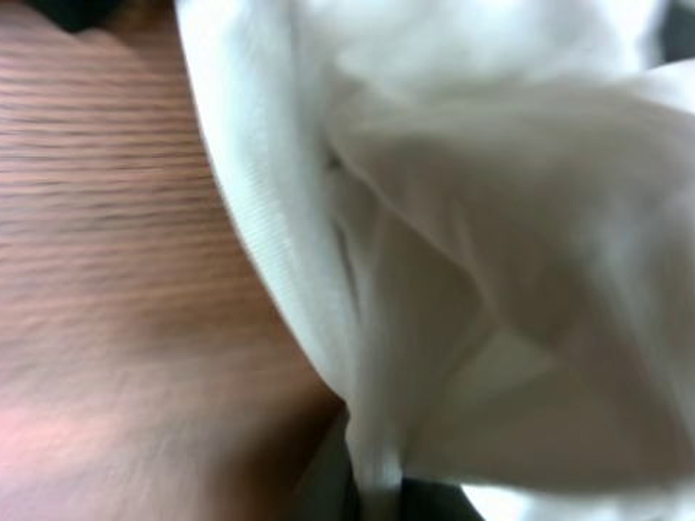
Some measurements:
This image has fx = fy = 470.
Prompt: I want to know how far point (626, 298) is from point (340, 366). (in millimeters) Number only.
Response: 81

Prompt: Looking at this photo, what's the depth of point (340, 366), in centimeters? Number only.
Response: 10.8

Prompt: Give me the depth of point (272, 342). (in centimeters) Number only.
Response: 11.1

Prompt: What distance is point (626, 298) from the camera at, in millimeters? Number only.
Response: 124

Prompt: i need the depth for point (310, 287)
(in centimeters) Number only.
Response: 10.3

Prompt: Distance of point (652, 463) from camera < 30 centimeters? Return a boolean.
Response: true

